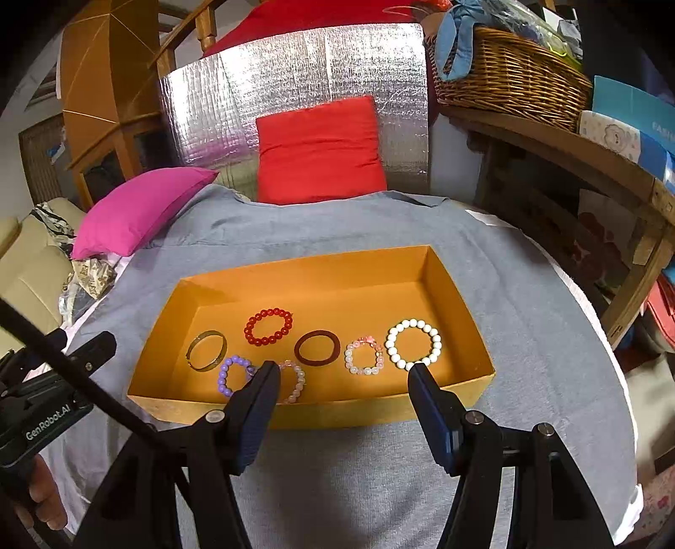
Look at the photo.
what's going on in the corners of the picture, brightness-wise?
they're dark, like lens vignetting
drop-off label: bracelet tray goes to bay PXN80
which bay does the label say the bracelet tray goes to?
bay PXN80
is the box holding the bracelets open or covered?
it's open at the top, with no lid on it.
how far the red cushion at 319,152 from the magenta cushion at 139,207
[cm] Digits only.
53.5
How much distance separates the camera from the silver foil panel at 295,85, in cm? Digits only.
66.0
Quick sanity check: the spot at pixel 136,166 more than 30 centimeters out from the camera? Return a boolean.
true
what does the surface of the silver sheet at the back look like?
it's shiny and crinkled, like foil.
